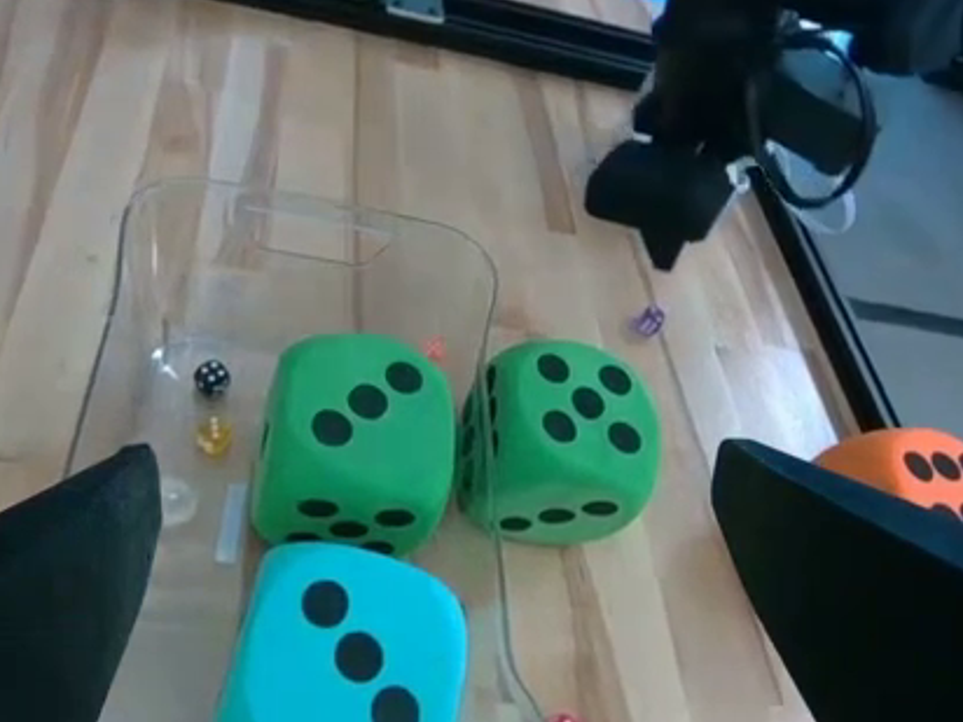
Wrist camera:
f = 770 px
1. Moving straight at a fixed speed, which of the teal die @ (340,697) or the small black die @ (211,377) would take the camera more seconds to touch?
The small black die.
2. If an object at the centre and the small black die @ (211,377) were listed from right to left, would the small black die @ (211,377) be listed after or before the centre object?
After.
3. If the true camera distance of the teal die @ (340,697) were mistakenly recorded as the distance of the small black die @ (211,377), would the recorded value for the small black die @ (211,377) be too low or too high?
Too low.
4. If the gripper must move toward the small black die @ (211,377), should it shift left or right in the camera image?
Left.
5. Using the usual image convention with the origin at the top-left corner, which has a smaller row index: the teal die @ (340,697) or the green die @ (356,440)?
The green die.
